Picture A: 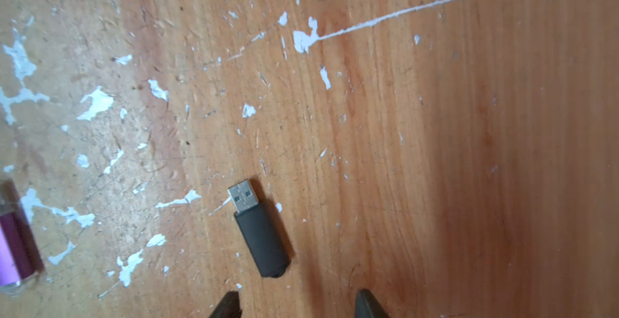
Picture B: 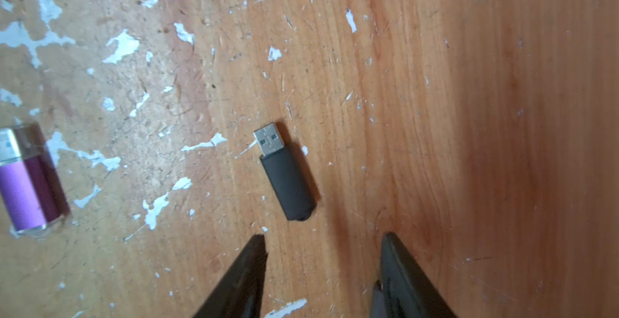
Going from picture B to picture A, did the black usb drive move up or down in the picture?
down
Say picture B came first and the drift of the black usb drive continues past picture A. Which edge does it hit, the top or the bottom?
the bottom
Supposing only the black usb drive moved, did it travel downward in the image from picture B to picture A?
yes
